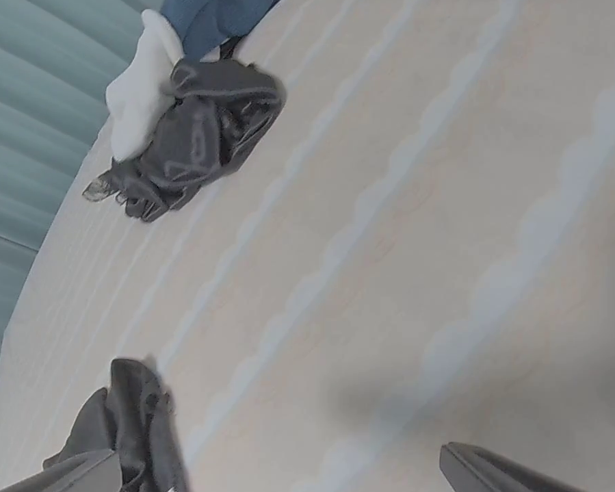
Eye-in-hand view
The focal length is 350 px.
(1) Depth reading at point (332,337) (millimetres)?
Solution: about 157 millimeters
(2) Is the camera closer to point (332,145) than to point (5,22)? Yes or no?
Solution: yes
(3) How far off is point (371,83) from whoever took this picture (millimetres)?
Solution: about 215 millimeters
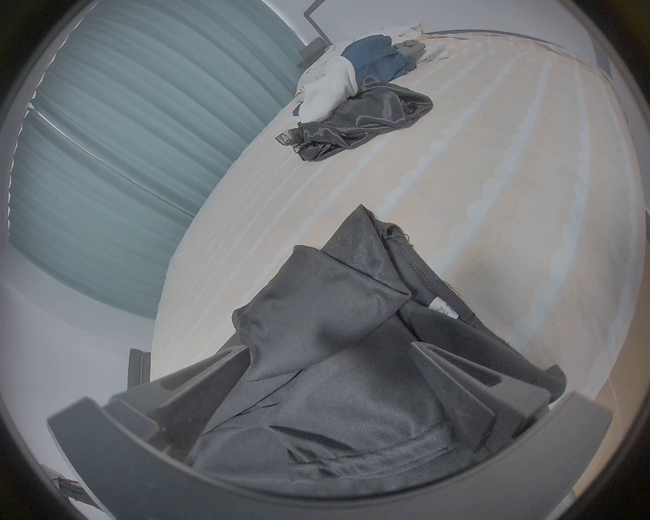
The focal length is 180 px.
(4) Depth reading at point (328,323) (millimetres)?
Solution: about 137 millimeters
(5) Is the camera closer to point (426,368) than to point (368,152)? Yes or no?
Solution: yes
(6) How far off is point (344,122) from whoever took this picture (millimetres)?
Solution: about 235 millimeters
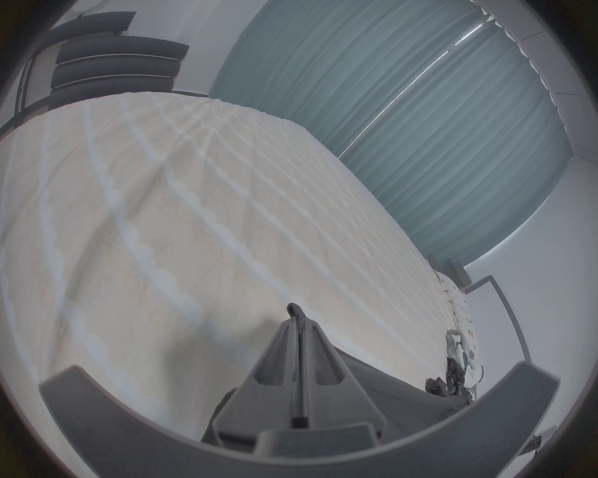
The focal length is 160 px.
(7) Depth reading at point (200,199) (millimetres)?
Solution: about 171 millimeters
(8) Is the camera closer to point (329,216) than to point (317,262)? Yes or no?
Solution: no
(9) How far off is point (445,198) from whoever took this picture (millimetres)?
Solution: about 1069 millimeters
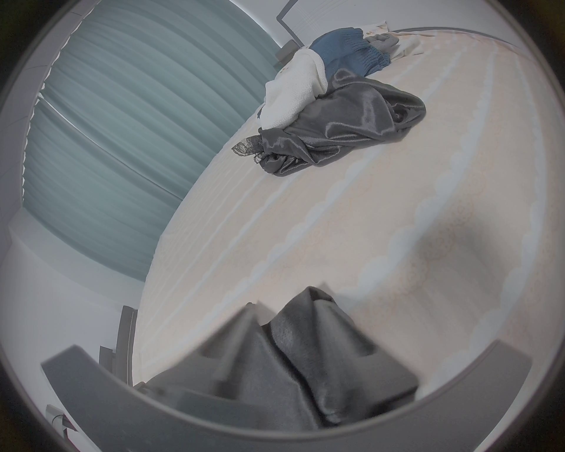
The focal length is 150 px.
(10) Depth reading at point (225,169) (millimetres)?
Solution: about 512 millimeters
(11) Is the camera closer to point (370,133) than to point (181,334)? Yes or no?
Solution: yes
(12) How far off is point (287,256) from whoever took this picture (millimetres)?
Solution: about 145 millimeters
